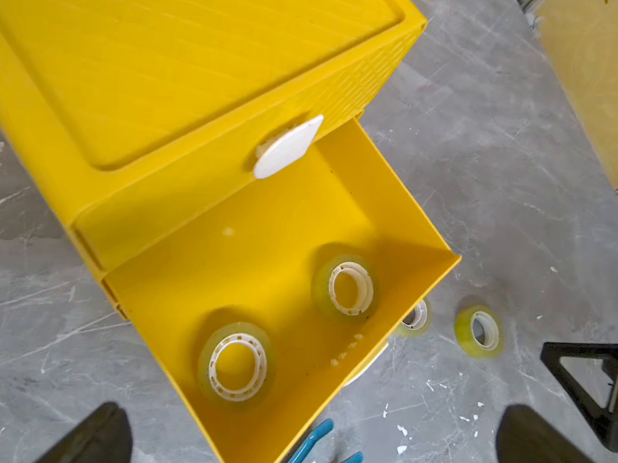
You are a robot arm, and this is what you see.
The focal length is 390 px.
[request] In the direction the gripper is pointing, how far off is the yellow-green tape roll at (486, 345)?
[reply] 235 mm.
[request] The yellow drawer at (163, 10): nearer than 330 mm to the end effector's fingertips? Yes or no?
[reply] Yes.
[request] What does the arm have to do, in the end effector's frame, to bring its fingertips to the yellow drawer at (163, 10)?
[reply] 58 mm to the left, then 83 mm up, then 109 mm forward.
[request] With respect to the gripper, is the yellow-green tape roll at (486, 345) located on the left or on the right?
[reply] Right.
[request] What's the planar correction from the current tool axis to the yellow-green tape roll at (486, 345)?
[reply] 183 mm to the right, then 214 mm down.
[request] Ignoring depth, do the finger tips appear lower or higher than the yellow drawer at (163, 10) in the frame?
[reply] Lower.
